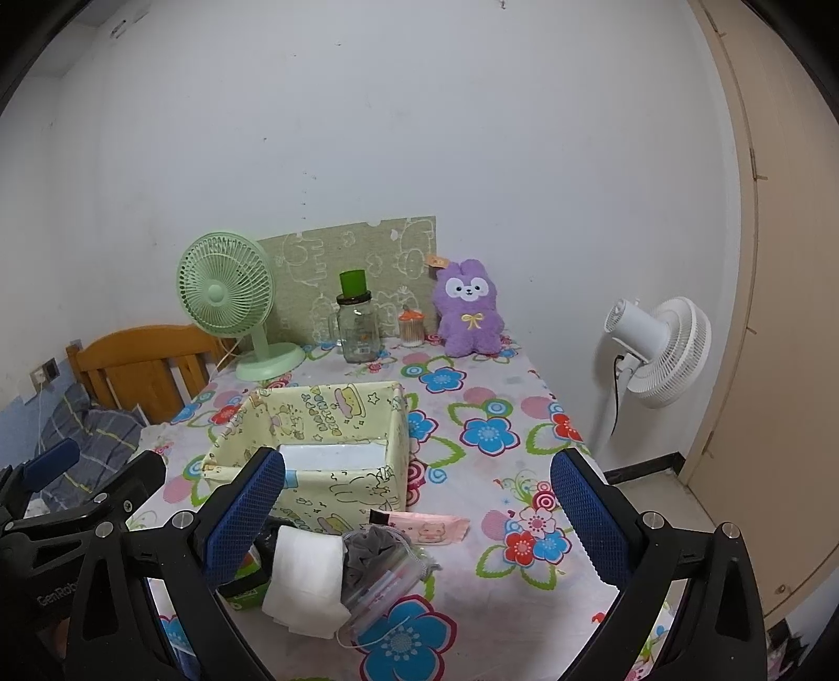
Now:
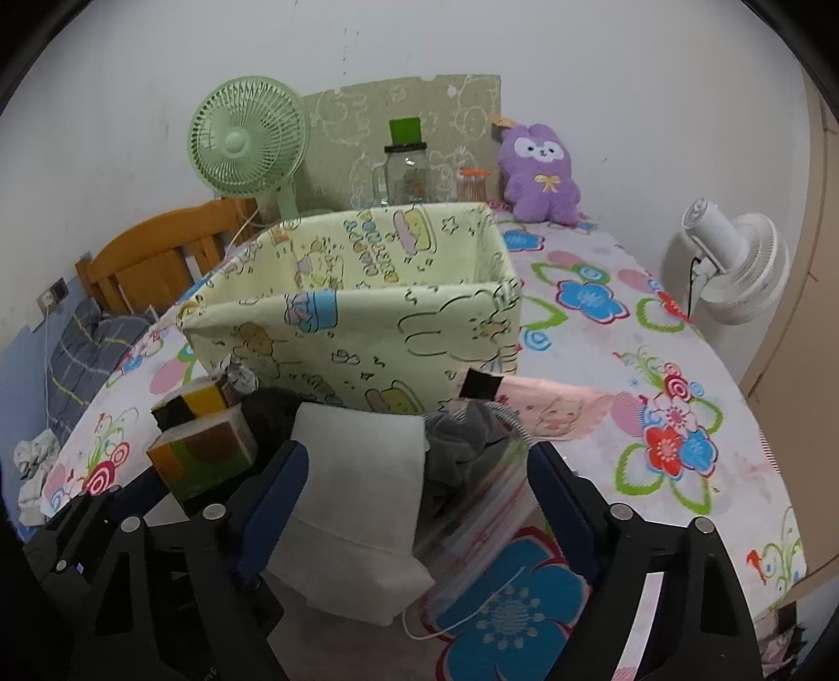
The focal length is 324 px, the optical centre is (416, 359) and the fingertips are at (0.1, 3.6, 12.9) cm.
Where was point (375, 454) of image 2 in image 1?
[318, 555]
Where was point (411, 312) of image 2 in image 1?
[334, 483]
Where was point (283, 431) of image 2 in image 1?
[271, 542]
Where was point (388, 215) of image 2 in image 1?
[331, 391]
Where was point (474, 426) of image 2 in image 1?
[371, 540]
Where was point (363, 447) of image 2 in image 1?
[312, 551]
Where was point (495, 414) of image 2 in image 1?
[387, 532]
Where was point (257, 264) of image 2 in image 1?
[244, 425]
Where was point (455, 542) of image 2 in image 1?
[365, 599]
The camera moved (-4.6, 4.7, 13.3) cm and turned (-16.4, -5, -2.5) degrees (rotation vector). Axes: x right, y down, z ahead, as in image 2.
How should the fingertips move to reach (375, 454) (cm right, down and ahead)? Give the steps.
Same point in image 1: (318, 555)
Lens distortion: too large to triangulate
Estimated depth ≈ 12.0 cm
Right of the camera ≈ -1.6 cm
Down from the camera ≈ 3.7 cm
From the fingertips = (right, down, depth) - fingertips = (-1.6, 3.7, 12.0) - (0.1, 3.6, 12.9) = (-1.7, 0.1, -0.9) cm
Would closing now pinch that exact spot? yes
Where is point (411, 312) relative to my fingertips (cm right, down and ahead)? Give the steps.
Same point in image 1: (334, 483)
Lens distortion: too large to triangulate
Estimated depth ≈ 14.1 cm
Right of the camera = (x - centre x) · depth / focal length = (411 - 416) · 14.1 / 324 = -0.2 cm
Down from the camera = (y - centre y) · depth / focal length = (312 - 359) · 14.1 / 324 = -2.0 cm
From the fingertips = (right, down, depth) - fingertips = (-0.2, -2.0, 14.1) - (0.1, 3.6, 12.9) = (-0.3, -5.6, 1.2) cm
Would closing now pinch that exact spot? no
